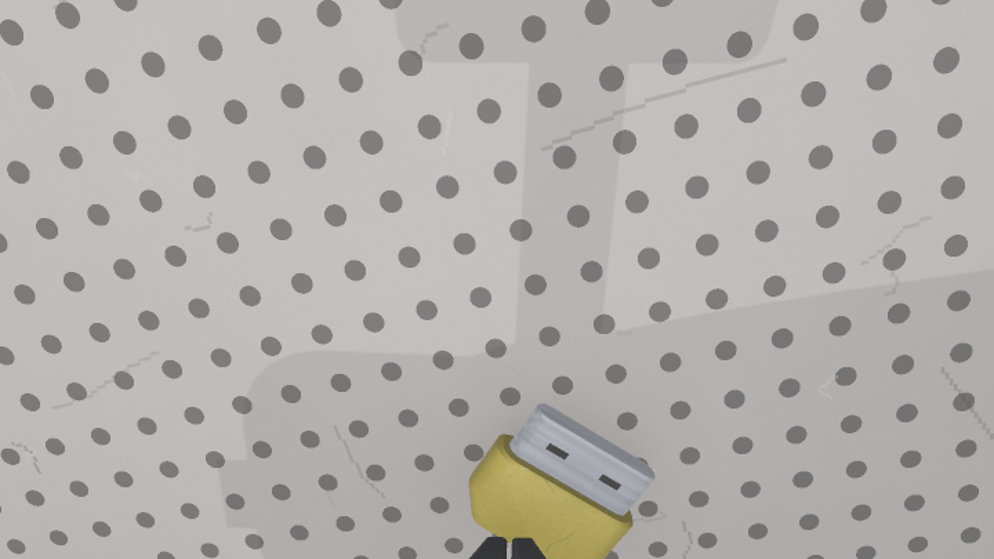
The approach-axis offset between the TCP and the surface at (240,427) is 1.3cm.
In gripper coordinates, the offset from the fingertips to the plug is 1.0cm to the right, 1.4cm up and 0.1cm forward.
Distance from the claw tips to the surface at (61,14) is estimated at 12.6cm.
